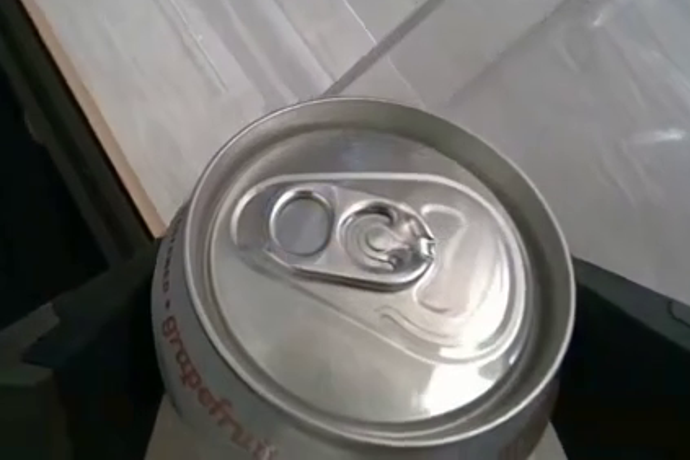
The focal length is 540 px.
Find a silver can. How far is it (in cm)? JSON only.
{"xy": [364, 278], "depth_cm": 7.6}
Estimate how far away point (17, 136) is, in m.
0.24
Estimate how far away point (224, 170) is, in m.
0.08
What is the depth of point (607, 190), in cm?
18.6
